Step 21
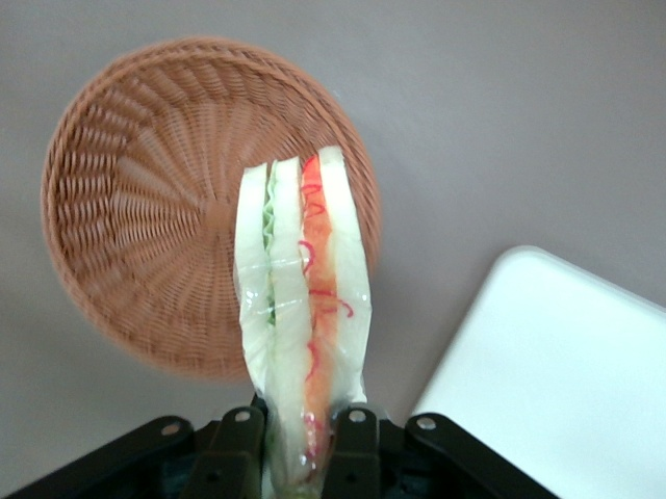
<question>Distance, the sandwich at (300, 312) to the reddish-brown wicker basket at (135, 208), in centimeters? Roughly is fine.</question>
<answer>32 centimetres</answer>
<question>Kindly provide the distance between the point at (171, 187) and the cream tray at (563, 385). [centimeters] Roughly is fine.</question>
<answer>44 centimetres</answer>
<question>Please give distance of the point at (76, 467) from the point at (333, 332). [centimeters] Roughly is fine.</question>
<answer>7 centimetres</answer>
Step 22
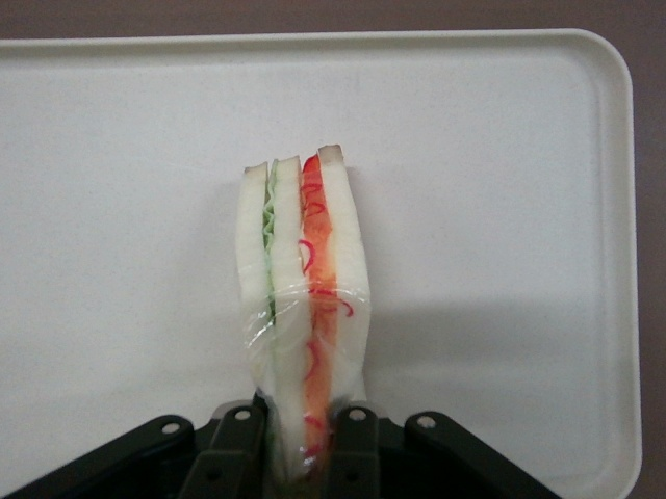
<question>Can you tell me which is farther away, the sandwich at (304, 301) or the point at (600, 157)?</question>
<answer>the point at (600, 157)</answer>
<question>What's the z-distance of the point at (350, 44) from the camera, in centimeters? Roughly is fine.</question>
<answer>21 centimetres</answer>
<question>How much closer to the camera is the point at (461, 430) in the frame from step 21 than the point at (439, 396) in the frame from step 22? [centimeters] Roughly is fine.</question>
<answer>11 centimetres</answer>
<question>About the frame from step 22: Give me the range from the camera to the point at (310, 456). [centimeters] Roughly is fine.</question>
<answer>11 centimetres</answer>
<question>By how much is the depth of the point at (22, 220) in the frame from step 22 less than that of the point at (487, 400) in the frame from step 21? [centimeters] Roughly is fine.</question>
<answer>22 centimetres</answer>
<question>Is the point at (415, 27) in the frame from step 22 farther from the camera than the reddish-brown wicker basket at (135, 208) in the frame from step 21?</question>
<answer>no</answer>
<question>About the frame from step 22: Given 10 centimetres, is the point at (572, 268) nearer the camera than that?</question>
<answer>no</answer>
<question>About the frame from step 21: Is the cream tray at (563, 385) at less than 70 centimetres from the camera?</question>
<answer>yes</answer>
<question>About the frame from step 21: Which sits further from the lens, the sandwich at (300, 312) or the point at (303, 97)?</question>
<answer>the point at (303, 97)</answer>
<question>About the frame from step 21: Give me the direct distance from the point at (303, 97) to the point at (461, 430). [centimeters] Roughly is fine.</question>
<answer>29 centimetres</answer>
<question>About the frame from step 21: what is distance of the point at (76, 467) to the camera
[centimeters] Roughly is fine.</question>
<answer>10 centimetres</answer>
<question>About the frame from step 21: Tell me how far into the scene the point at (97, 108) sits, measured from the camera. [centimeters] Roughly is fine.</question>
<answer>34 centimetres</answer>
